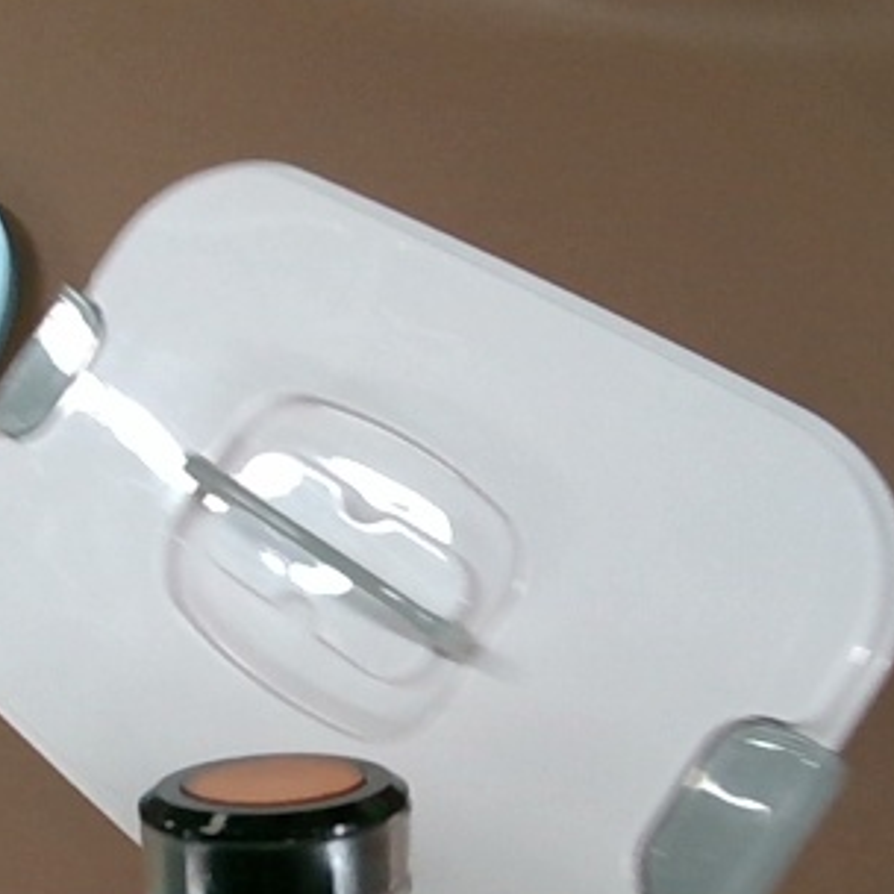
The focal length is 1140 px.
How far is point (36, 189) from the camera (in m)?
0.69
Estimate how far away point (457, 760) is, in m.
0.35
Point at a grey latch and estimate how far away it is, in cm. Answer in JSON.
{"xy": [757, 786], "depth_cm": 31.8}
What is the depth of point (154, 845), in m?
0.14
